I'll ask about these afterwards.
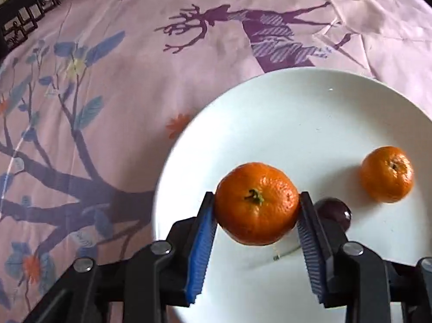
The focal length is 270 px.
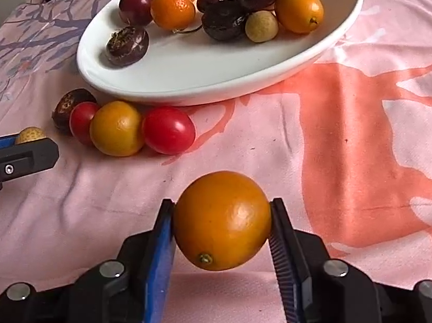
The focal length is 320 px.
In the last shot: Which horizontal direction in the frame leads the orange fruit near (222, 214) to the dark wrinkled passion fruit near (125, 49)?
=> Left
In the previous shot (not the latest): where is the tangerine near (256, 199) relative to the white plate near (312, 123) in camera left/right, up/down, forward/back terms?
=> Left by 0.049 meters, then down by 0.035 meters, then back by 0.120 meters
